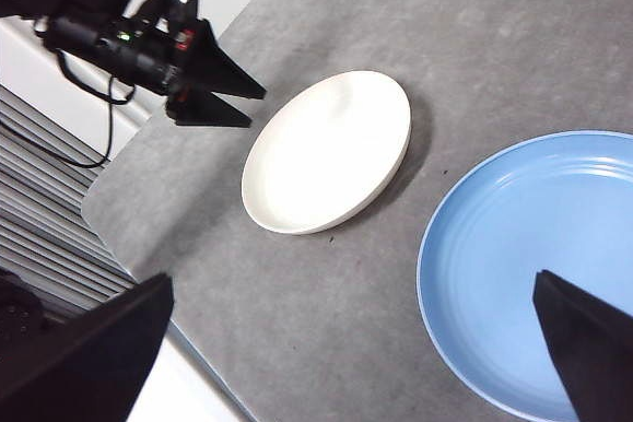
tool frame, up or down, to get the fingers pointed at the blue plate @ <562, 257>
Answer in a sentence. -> In the gripper's own frame, the vertical direction toward the blue plate @ <562, 257> is down.
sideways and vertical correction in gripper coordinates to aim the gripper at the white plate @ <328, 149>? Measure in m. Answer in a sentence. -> Move 0.03 meters to the left and 0.10 meters down.
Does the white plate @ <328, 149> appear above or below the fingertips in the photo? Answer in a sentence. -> In the photo, the white plate @ <328, 149> is above the fingertips.
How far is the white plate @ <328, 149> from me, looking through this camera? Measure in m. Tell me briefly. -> Approximately 0.52 meters.
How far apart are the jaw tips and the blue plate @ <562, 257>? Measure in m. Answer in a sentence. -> The gap is 0.25 meters.
